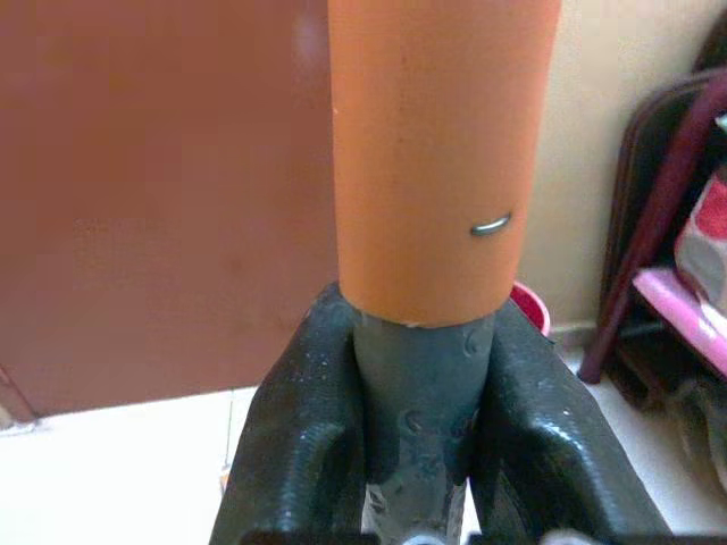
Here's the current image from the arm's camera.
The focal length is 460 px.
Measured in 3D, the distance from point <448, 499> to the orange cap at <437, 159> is 0.06 m.
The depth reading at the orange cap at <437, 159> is 0.06 m.
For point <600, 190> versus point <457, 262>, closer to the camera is point <457, 262>.
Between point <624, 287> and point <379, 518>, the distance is 0.95 m.
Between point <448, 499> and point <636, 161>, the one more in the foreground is point <448, 499>.
